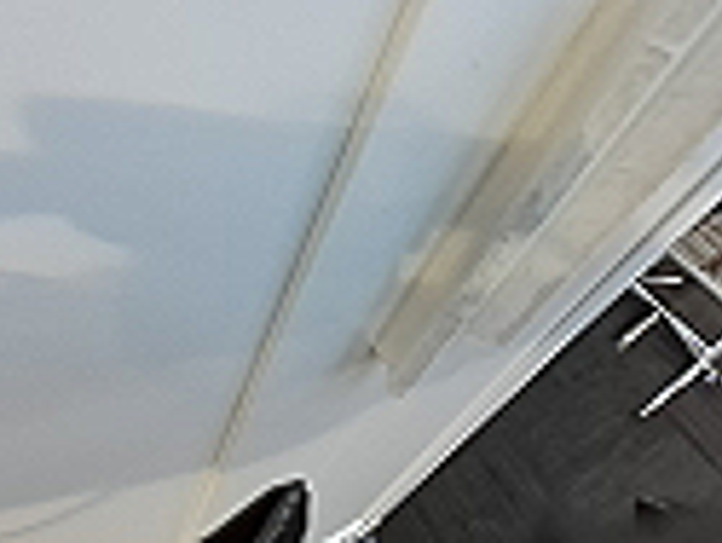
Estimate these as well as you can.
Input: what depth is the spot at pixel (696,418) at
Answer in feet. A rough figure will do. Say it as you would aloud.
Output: five feet
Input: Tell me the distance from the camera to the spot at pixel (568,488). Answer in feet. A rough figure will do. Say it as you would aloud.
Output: four feet
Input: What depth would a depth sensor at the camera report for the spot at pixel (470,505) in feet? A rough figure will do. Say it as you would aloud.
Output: four feet
